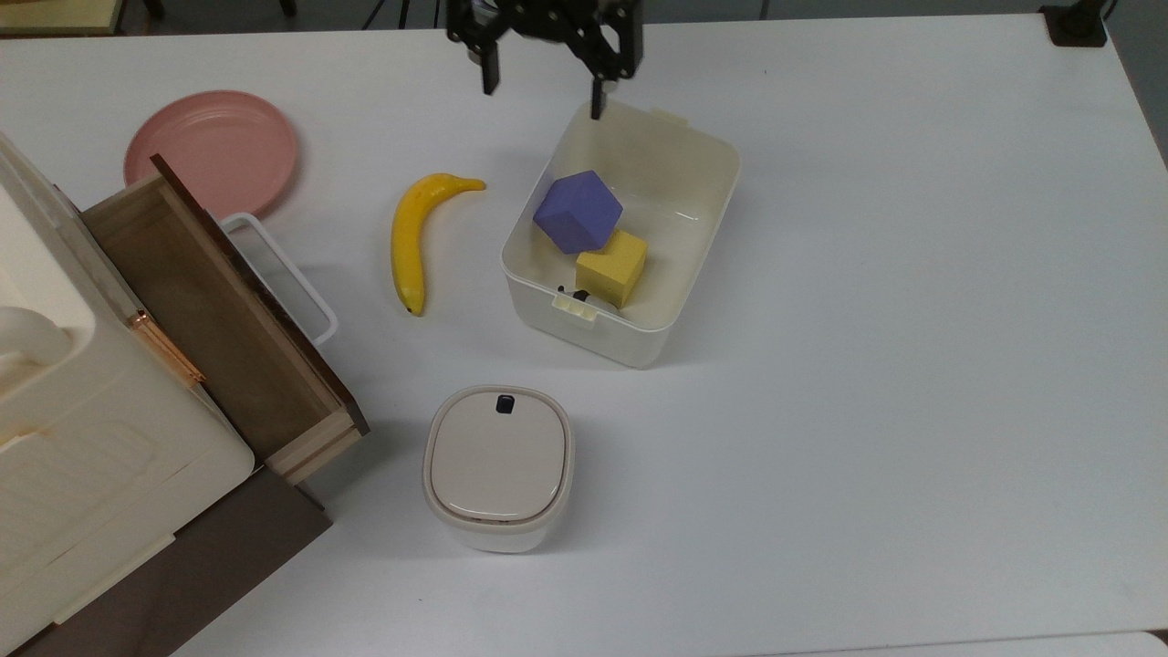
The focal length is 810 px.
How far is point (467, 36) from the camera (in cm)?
63.0
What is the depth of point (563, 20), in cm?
57.9
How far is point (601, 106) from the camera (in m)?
0.64
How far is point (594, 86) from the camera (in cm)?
62.3
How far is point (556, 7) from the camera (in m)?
0.58
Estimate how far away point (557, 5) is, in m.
0.58
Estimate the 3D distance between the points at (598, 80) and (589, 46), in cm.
3.0
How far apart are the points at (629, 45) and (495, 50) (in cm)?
12.1
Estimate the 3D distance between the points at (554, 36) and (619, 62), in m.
0.05
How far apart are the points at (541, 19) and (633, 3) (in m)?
0.07
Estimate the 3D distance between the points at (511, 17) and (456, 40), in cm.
6.0
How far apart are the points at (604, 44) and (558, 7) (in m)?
0.05
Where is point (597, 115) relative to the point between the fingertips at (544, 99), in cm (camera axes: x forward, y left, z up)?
-1.8, -4.3, -1.7
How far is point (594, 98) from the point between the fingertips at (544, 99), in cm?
5.1
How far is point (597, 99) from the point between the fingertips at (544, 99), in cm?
5.2
